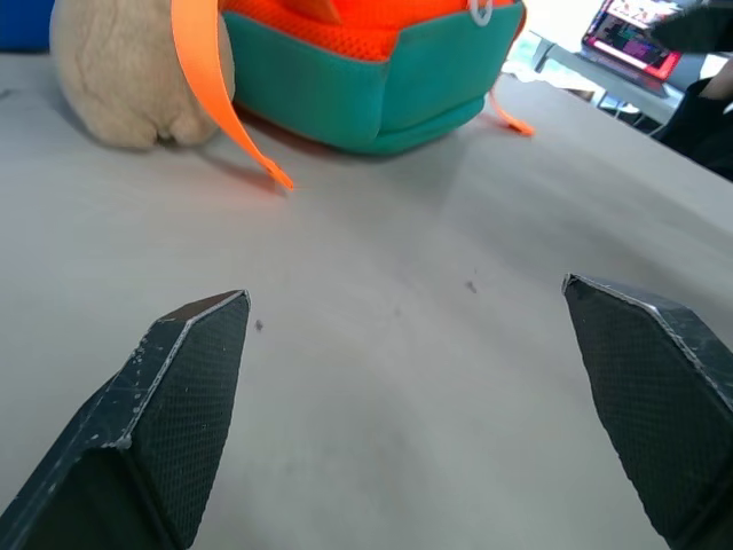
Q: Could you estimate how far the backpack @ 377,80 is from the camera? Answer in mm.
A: 240 millimeters
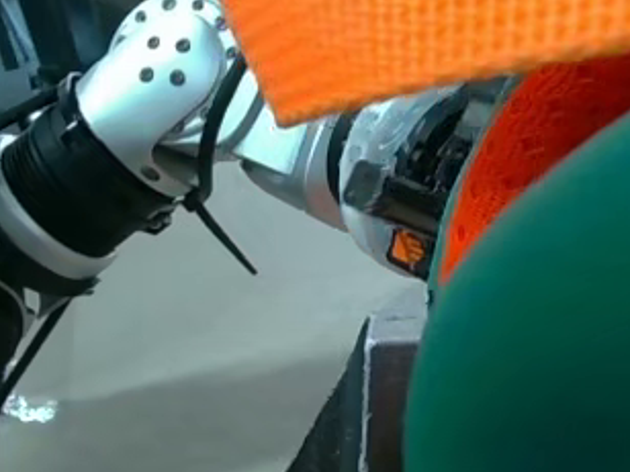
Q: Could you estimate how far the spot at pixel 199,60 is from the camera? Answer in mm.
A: 296 millimeters
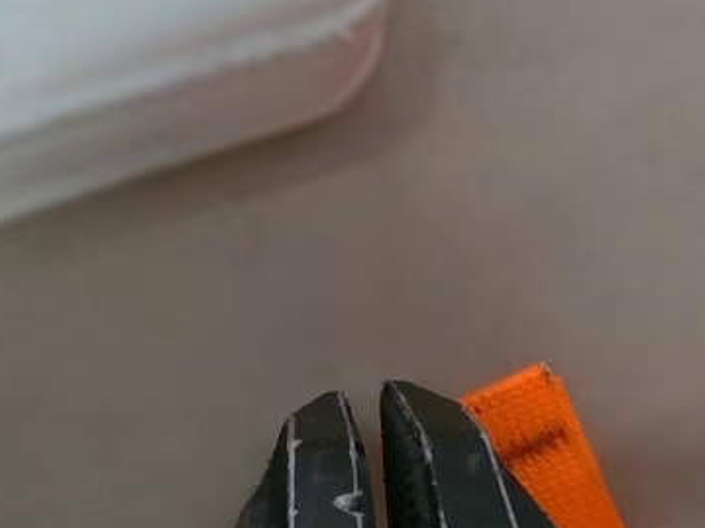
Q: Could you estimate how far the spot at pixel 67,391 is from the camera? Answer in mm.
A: 99 millimeters
